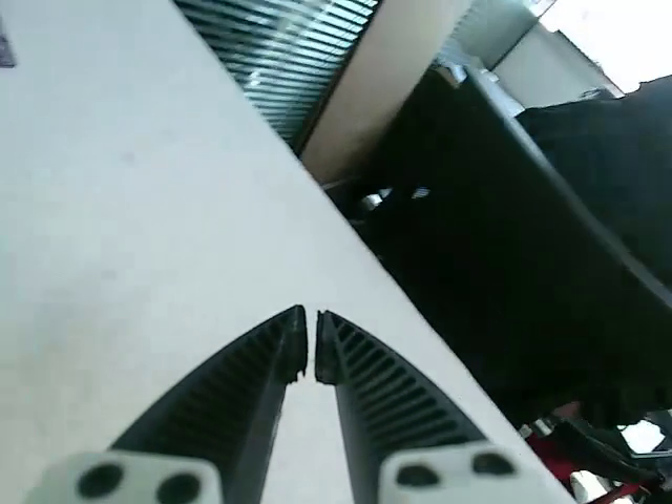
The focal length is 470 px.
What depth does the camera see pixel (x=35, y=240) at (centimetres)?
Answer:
approximately 30 cm
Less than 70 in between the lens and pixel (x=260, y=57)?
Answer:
yes
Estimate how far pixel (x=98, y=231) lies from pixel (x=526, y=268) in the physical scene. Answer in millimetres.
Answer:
approximately 480 mm
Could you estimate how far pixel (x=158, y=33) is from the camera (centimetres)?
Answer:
approximately 55 cm
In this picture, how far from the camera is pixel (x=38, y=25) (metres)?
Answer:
approximately 0.43 m
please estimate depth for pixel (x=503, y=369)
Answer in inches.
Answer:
approximately 26 in
